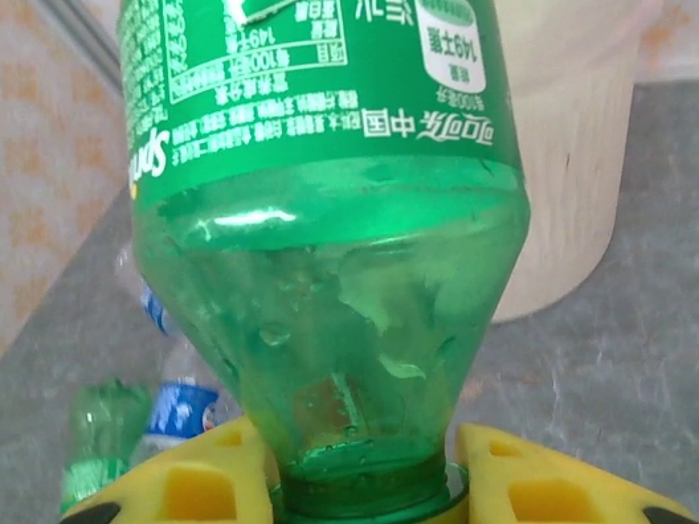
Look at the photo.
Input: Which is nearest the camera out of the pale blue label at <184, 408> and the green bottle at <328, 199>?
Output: the green bottle
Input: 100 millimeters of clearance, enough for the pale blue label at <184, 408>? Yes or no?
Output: yes
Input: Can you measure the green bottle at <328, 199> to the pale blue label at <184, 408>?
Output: roughly 0.38 meters
